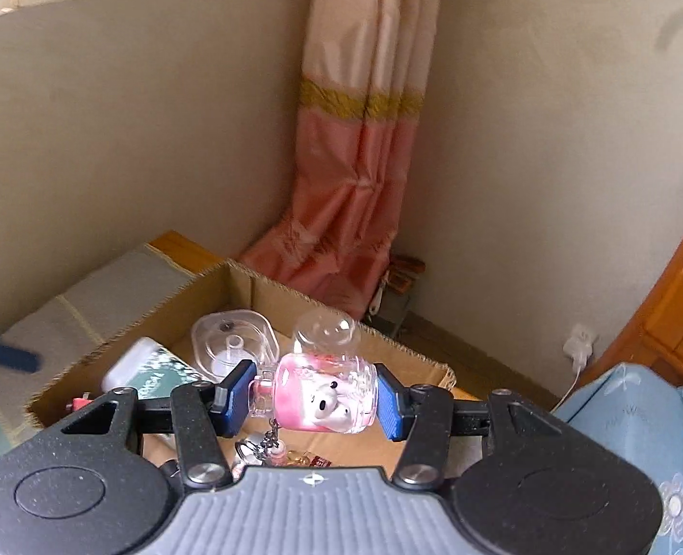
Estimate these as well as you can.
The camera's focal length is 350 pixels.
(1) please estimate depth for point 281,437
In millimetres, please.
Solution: 283 millimeters
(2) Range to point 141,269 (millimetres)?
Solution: 413 millimeters
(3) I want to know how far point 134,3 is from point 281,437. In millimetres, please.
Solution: 525 millimeters
